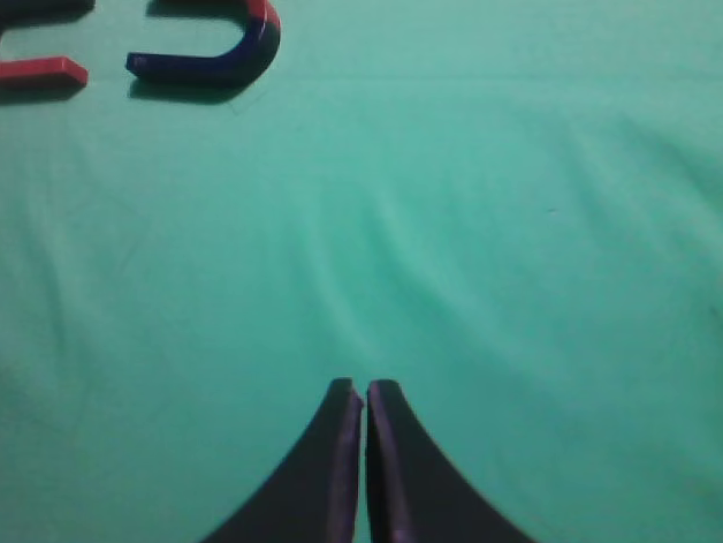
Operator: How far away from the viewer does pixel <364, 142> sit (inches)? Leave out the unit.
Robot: 13.1
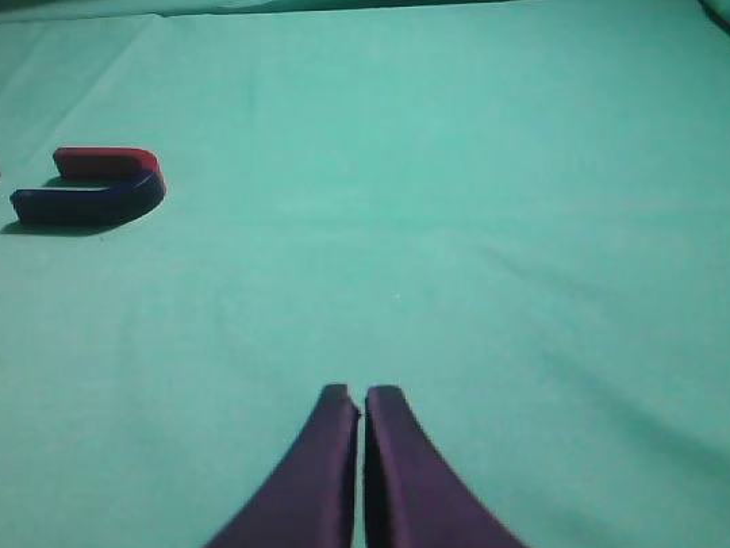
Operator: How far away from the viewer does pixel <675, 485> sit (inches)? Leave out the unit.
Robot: 9.9
